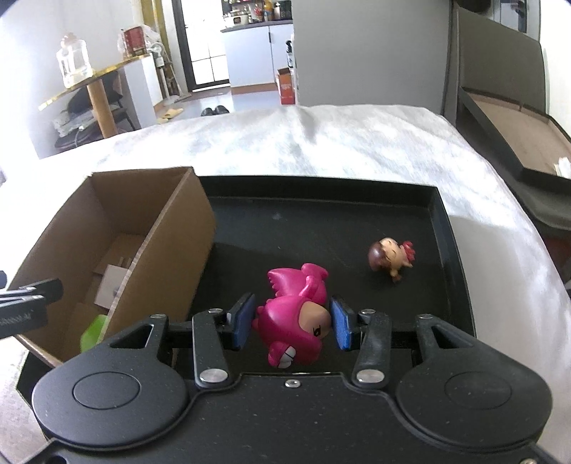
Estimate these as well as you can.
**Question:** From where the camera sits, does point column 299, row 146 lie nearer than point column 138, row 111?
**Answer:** Yep.

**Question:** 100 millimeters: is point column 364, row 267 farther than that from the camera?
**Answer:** Yep.

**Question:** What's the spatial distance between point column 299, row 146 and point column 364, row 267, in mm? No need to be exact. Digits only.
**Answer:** 286

